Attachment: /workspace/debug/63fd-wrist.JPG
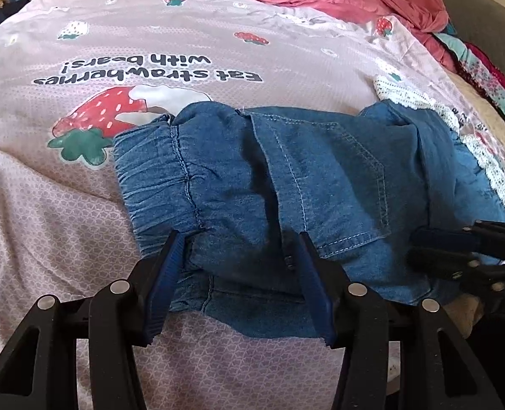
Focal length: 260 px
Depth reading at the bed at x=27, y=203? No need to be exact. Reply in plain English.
It's roughly 12 centimeters from the lens.
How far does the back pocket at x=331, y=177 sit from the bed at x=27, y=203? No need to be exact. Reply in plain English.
It's about 20 centimeters.
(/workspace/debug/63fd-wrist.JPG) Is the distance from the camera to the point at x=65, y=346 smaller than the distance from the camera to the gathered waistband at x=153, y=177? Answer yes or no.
yes
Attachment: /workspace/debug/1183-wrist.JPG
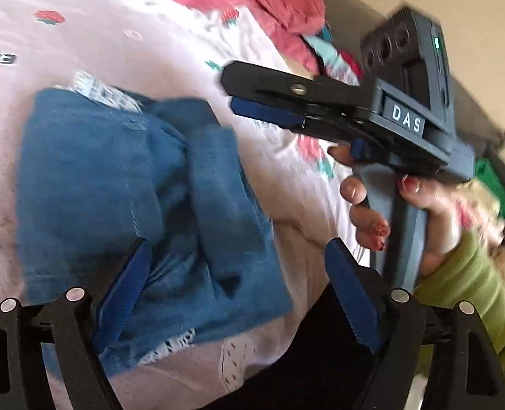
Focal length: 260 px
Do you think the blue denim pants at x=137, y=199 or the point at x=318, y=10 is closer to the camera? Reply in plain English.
That's the blue denim pants at x=137, y=199.
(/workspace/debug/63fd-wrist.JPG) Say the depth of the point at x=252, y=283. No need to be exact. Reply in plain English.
The point at x=252, y=283 sits about 12 centimeters away.
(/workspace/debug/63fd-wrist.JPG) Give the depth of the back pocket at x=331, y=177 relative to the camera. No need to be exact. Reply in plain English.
Somewhere near 16 centimeters.
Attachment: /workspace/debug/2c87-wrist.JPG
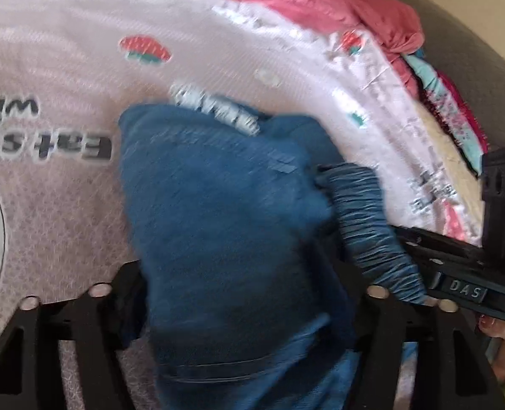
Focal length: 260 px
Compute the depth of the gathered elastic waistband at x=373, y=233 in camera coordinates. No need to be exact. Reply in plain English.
That's 13 centimeters.
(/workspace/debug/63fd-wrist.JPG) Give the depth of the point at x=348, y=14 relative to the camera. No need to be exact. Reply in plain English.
Close to 67 centimeters.
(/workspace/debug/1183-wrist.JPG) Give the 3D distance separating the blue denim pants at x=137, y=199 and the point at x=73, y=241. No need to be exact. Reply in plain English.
They're about 4 centimeters apart.
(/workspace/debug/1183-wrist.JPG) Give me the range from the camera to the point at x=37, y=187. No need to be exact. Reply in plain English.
I'd estimate 11 centimeters.
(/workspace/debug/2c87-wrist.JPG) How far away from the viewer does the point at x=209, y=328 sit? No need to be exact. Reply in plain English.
I'd estimate 8 centimeters.
